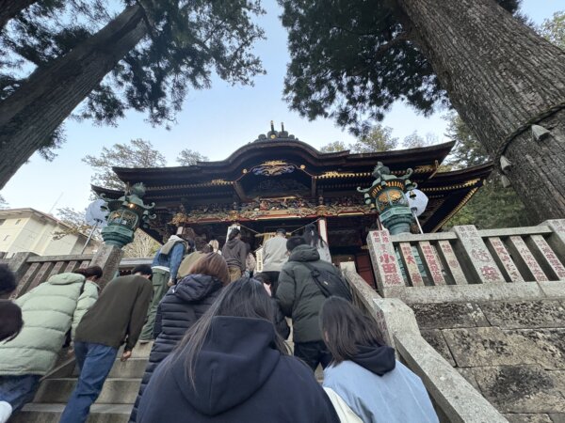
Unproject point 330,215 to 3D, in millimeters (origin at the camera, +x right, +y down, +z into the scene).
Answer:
(1555, 136, 7758)

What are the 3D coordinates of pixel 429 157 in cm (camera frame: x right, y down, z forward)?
(411, -151, 675)

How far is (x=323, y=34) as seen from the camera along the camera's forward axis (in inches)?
285

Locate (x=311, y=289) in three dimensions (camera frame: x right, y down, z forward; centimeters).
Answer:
(30, 80, 250)

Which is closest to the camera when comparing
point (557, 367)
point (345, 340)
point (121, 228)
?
point (345, 340)

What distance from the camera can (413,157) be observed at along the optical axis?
679 centimetres

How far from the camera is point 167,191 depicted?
8.13m

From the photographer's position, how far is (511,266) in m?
2.80

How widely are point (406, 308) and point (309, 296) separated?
0.91m

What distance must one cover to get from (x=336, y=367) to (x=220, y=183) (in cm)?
706

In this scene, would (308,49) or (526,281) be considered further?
(308,49)

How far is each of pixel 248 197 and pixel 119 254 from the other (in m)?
4.65

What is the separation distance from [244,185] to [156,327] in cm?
654

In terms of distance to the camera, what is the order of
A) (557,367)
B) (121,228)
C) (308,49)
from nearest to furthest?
1. (557,367)
2. (121,228)
3. (308,49)

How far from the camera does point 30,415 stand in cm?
258

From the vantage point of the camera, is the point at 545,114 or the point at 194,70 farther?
the point at 194,70

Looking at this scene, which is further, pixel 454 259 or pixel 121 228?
pixel 121 228

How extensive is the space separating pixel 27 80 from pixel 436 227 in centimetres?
1183

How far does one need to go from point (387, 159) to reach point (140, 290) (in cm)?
669

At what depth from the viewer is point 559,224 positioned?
2.74 meters

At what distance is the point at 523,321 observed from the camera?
2.37m

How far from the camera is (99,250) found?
4.30 metres

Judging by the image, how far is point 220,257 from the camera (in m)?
2.21
